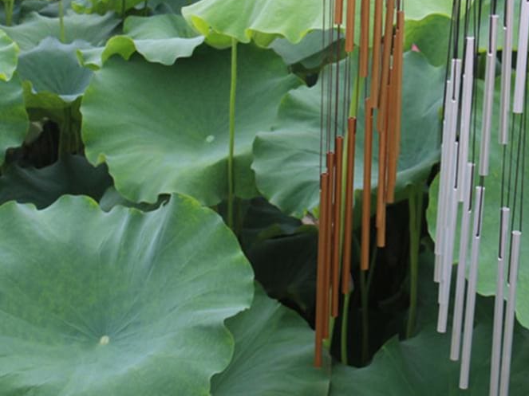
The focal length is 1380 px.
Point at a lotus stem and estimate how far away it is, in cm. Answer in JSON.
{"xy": [232, 135], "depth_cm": 195.4}
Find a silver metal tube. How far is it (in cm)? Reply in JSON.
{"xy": [499, 314], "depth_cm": 150.0}
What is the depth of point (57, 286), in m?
1.75
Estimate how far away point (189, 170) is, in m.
1.98
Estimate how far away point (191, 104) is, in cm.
218.5
